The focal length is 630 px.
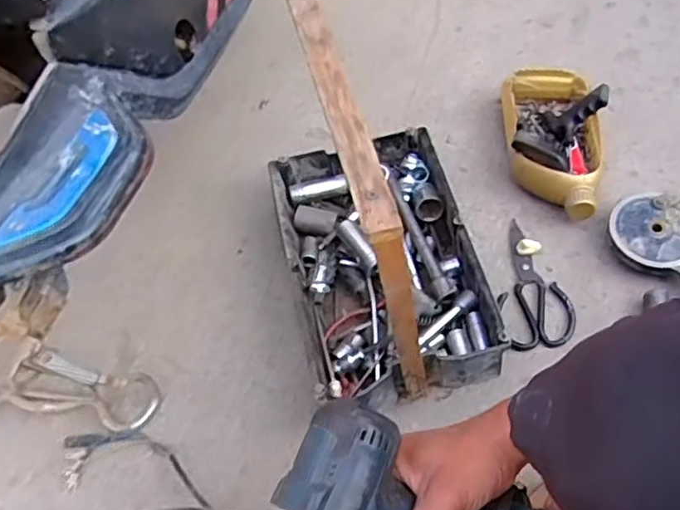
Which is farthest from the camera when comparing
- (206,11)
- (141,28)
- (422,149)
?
(422,149)

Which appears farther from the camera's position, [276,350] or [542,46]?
[542,46]

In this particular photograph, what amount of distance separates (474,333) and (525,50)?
1.635 feet

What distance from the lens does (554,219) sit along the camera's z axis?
2.704 feet

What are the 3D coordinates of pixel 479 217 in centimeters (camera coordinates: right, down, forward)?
(19.3, -5.2, 85.3)

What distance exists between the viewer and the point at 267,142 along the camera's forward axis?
3.170 feet

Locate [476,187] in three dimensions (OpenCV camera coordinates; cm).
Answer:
(19.4, -9.5, 87.9)

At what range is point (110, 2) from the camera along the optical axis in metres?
0.657

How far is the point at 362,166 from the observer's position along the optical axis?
47.2 centimetres

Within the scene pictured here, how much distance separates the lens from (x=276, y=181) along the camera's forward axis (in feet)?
2.879

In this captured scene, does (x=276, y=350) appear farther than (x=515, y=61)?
No

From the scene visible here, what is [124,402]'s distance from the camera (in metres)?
0.794

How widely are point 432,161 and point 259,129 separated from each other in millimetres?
273

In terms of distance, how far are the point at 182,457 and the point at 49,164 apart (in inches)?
13.60

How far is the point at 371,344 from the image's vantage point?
75.4 cm

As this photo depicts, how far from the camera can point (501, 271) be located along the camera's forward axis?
0.810 meters

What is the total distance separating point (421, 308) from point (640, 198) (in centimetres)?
32.2

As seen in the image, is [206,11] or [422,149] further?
[422,149]

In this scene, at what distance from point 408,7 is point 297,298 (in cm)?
56.4

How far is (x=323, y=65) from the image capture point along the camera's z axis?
54.1 cm

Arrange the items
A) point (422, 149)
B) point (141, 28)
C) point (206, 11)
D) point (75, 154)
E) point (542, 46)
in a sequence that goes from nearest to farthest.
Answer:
1. point (75, 154)
2. point (141, 28)
3. point (206, 11)
4. point (422, 149)
5. point (542, 46)

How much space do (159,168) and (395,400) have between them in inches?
19.17

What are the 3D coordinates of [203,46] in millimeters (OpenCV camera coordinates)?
(-142, -231, 769)
